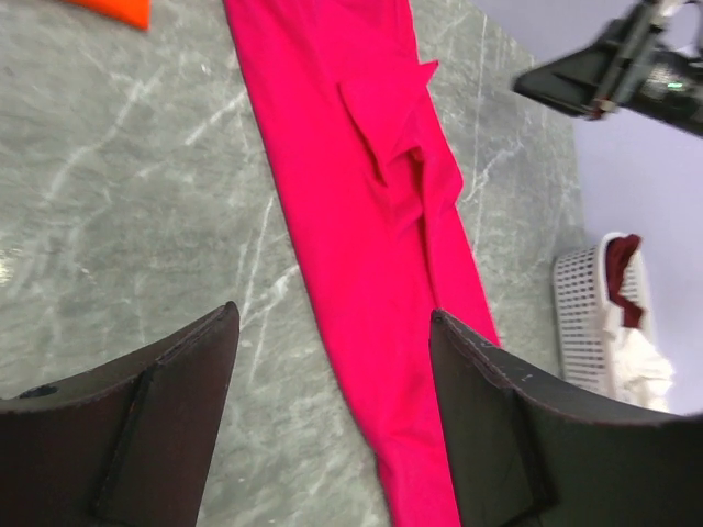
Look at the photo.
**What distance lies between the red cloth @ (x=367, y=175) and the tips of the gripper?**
Approximately 0.296m.

